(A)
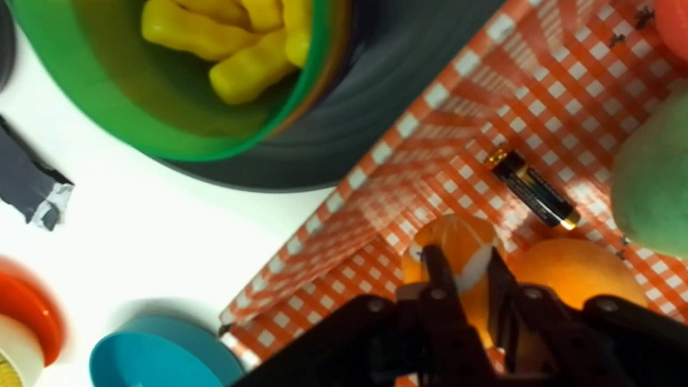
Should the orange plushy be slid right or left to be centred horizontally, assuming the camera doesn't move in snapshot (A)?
Left.
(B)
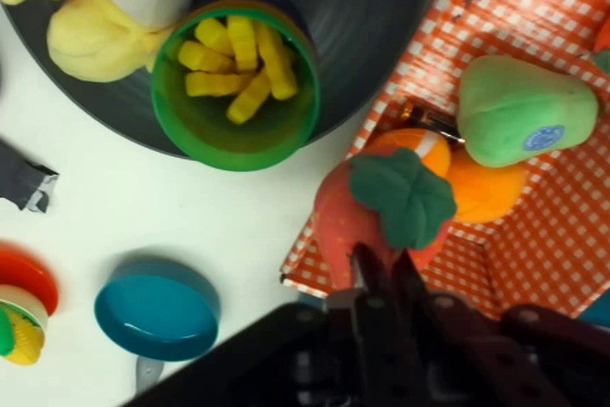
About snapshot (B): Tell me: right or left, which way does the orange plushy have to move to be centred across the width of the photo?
Left.
